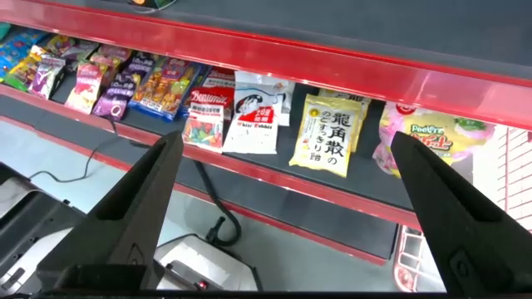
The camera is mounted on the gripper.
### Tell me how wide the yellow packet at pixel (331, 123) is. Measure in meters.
Looks like 0.124 meters.

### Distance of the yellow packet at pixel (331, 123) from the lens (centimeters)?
Its depth is about 64.2 centimeters.

